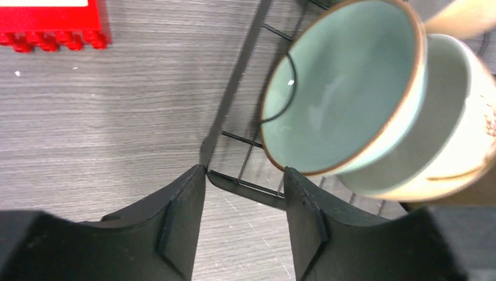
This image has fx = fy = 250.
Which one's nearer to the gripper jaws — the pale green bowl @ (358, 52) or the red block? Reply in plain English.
The fingertips lie closer to one of the pale green bowl and the red block: the pale green bowl.
